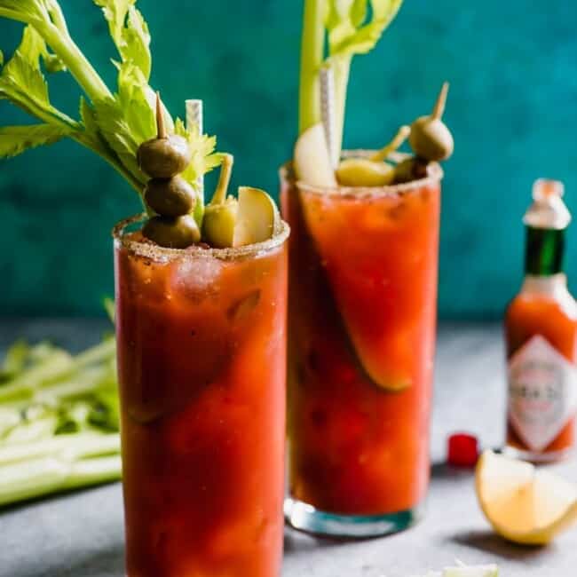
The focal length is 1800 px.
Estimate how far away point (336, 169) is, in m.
0.76
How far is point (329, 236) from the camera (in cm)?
74.3
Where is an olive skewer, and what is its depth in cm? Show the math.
Location: (168, 188)
Edges: (157, 92), (175, 247)
Size in pixels = √((175 - 157)² + (247 - 92)²) = 156 px
Physical size ≈ 5.6 cm
Distance from the camera = focal length × physical size / size in pixels = 1800 × 5.6 / 156 = 64.6 cm
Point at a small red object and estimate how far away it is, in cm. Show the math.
Location: (462, 450)
Edges: (462, 432), (463, 466)
Size in pixels = √((463 - 462)² + (466 - 432)²) = 34 px
Physical size ≈ 1.6 cm
Distance from the camera = focal length × physical size / size in pixels = 1800 × 1.6 / 34 = 84.7 cm
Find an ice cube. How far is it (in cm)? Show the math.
Location: (196, 278)
Edges: (172, 290), (223, 264)
Size in pixels = √((223 - 172)² + (290 - 264)²) = 57 px
Physical size ≈ 2.1 cm
Distance from the camera = focal length × physical size / size in pixels = 1800 × 2.1 / 57 = 66.3 cm
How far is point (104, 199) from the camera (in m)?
1.02
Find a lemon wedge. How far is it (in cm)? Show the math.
Location: (524, 500)
Edges: (476, 471), (569, 525)
Size in pixels = √((569 - 476)² + (525 - 471)²) = 108 px
Physical size ≈ 4.7 cm
Distance from the camera = focal length × physical size / size in pixels = 1800 × 4.7 / 108 = 78.3 cm
